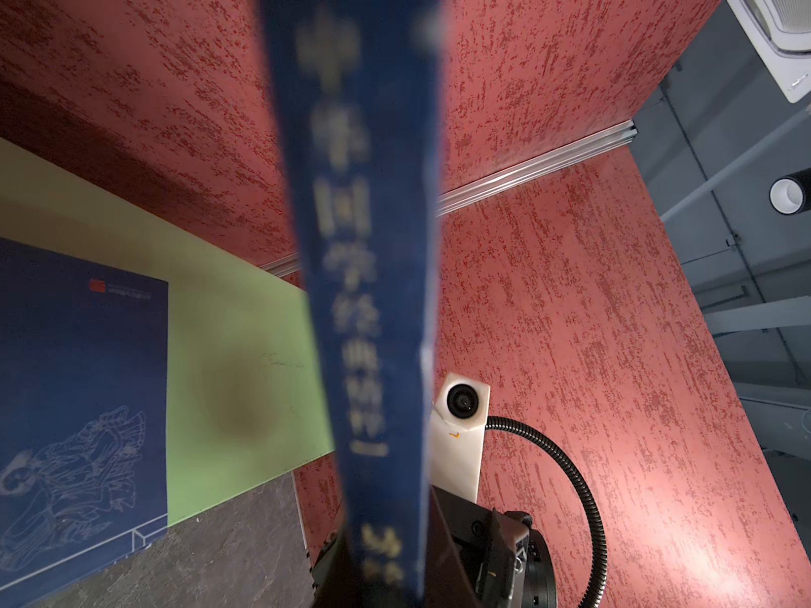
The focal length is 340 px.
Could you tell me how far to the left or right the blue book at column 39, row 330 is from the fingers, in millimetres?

Left by 148 millimetres.

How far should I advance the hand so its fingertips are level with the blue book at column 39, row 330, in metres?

About 0.061 metres.

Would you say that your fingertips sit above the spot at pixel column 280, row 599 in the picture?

Yes.

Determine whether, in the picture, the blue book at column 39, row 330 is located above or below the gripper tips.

Above.

